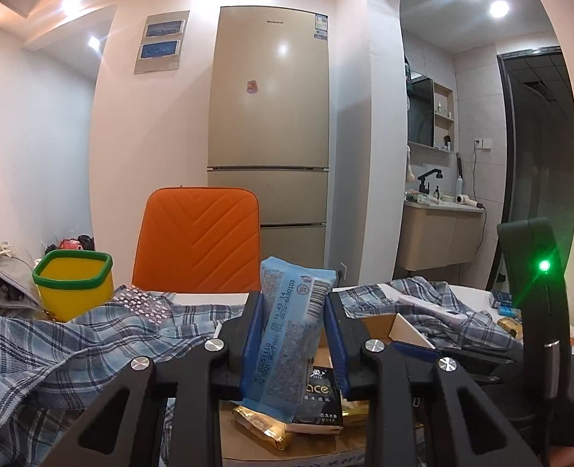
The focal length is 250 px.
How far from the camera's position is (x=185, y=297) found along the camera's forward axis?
1.331 feet

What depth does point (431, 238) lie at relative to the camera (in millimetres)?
1335

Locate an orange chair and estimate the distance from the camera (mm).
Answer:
[201,239], 600 mm

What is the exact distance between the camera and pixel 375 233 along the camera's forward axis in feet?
4.139

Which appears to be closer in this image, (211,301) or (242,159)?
(211,301)

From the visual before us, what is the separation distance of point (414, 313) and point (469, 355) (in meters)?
0.232

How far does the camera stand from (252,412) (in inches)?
6.75

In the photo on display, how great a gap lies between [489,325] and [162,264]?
28.97 inches

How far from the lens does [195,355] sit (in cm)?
7.2

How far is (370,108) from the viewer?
3.629 ft

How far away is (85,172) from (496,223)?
431.9 cm

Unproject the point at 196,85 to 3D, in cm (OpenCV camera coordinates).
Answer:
(-56.1, -90.9, 126.7)

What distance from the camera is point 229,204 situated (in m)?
0.595

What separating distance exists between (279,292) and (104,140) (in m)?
1.731

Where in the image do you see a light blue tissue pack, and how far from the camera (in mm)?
[288, 336], 108 mm

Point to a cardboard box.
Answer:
[292, 464]

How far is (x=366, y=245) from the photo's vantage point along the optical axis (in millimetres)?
1267

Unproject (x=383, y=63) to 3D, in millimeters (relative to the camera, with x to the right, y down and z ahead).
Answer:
(514, -916, 1038)

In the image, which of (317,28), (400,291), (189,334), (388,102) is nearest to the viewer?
(189,334)

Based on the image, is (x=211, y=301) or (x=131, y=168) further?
(x=131, y=168)
